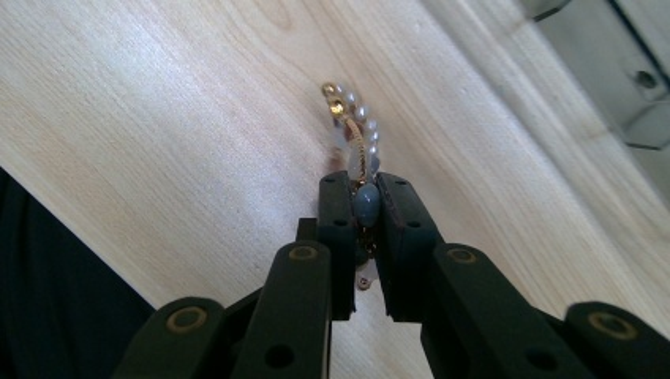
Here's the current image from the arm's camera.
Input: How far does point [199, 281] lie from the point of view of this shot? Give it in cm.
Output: About 16.1 cm.
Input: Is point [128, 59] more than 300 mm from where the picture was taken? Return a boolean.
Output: False
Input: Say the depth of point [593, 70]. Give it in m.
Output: The camera is 0.126 m from point [593, 70].
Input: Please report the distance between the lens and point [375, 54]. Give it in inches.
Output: The camera is 5.3 in from point [375, 54].
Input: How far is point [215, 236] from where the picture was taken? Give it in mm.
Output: About 155 mm.
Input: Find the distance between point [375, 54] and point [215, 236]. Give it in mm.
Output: About 104 mm, straight-line.
